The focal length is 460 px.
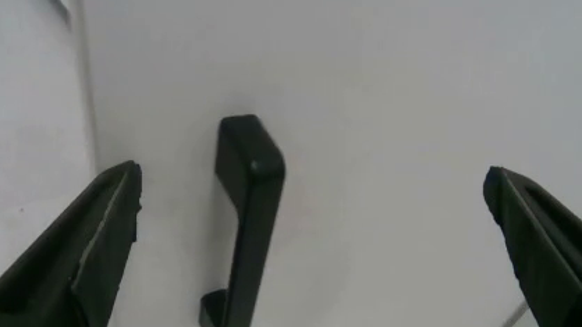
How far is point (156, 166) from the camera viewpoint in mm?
154

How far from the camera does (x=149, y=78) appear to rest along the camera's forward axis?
0.140 m

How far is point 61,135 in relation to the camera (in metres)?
1.272

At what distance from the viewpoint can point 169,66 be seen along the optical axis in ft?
0.461

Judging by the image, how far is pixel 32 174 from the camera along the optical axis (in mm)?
1123

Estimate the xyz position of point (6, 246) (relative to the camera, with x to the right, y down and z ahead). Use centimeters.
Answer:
(-59.2, 17.4, 92.6)

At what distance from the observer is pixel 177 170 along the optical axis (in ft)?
0.526

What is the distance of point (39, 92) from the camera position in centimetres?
139.1

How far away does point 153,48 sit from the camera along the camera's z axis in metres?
0.136

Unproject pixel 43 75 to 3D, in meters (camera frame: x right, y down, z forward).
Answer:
(-0.794, -0.281, 1.466)

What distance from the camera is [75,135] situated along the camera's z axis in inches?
50.36
